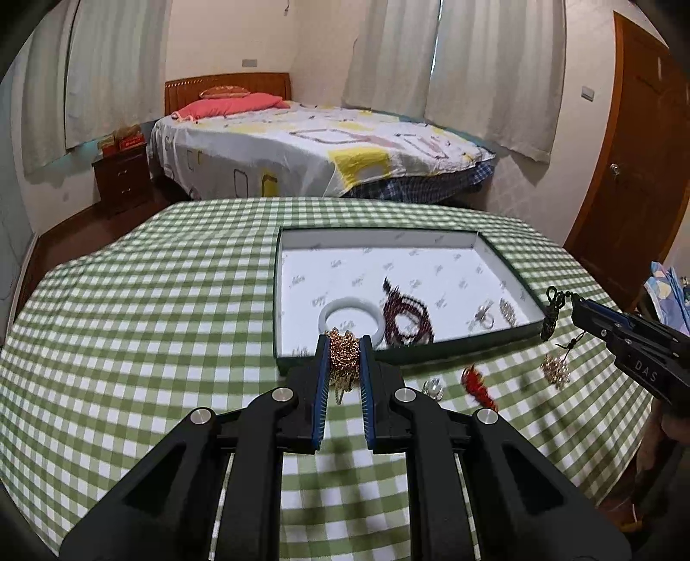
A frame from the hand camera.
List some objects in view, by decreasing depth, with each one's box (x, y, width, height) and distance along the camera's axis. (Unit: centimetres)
- red pillow: [199, 85, 51, 14]; 158.3 cm
- bed: [150, 73, 344, 131]; 60.2 cm
- silver ring: [318, 297, 67, 52]; 29.0 cm
- red tassel: [461, 365, 37, 47]; 22.2 cm

